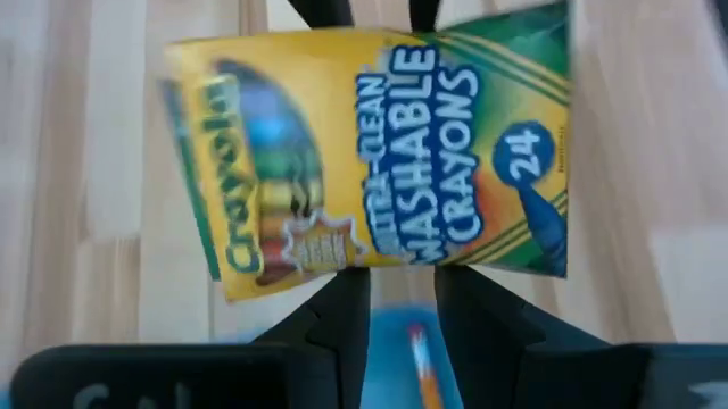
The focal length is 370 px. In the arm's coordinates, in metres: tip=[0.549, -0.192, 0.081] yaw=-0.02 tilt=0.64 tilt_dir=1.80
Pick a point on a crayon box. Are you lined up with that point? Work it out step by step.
Crayon box: at (375, 159)
Going straight down, the gripper lands at: (401, 272)
Error right in the image ≈ 0.000 m
Error up in the image ≈ 0.018 m
Image right, in the arm's axes = (cos(yaw), sin(yaw)) = (cos(-0.02), sin(-0.02)) = (1.000, -0.020)
Image up, in the arm's axes = (-sin(yaw), cos(yaw)) = (0.020, 1.000)
Move = error right × image right + error up × image up = 0.000 × (1.000, -0.020) + 0.018 × (0.020, 1.000) = (0.000, 0.018) m
Goal = tip + move = (0.549, -0.192) + (0.000, 0.018) = (0.549, -0.174) m
Distance to move = √(0.000² + 0.018²) = 0.018 m
Lined up (within 0.02 m)? 0.018 < 0.02, so yes
